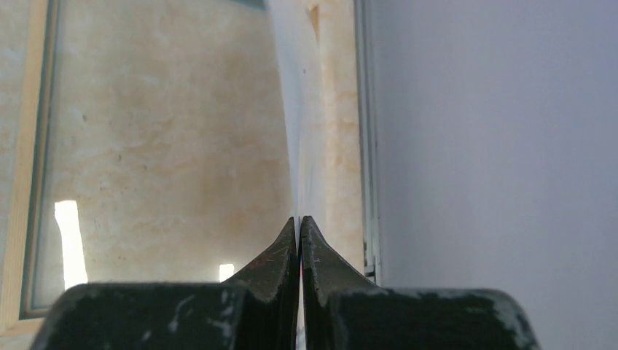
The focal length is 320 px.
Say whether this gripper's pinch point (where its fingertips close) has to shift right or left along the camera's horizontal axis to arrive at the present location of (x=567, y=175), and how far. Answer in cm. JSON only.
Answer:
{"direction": "right", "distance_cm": 26.9}

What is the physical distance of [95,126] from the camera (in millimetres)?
359

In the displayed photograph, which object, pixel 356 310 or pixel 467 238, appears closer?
pixel 356 310

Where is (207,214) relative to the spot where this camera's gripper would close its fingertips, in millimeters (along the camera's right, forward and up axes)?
(-128, 259, -28)

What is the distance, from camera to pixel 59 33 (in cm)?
34.9

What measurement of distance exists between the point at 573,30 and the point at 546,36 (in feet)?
0.08

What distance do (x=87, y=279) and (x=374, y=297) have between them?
1.366 feet

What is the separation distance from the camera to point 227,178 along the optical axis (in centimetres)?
42.2

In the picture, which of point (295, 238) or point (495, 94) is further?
point (495, 94)

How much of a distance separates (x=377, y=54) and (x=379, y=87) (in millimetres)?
60

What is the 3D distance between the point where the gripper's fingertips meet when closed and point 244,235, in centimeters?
29.7

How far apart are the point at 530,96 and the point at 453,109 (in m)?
0.10

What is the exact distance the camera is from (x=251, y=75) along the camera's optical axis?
1.461 feet

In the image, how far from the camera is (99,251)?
1.161 ft

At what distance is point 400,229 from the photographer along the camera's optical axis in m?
0.53

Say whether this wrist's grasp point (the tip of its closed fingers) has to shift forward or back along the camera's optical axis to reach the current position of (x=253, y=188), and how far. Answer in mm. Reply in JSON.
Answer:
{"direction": "forward", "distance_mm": 289}

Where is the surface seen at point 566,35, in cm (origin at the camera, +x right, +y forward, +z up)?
(26.3, 31.8, 14.5)

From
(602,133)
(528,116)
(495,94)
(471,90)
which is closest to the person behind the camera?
(602,133)

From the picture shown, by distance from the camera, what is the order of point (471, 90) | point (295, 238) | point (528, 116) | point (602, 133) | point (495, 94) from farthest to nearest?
point (471, 90)
point (495, 94)
point (528, 116)
point (602, 133)
point (295, 238)

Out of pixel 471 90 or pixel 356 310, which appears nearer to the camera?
pixel 356 310

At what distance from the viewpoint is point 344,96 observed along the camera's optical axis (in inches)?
20.25

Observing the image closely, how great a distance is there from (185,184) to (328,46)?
30.9 cm

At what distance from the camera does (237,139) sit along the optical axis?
43.1 cm

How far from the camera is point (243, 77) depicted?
0.44 metres

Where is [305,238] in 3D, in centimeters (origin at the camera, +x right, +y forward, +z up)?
(-0.1, 11.0, -2.1)

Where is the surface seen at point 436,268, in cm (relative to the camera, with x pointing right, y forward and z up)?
(18.9, 46.8, -13.7)
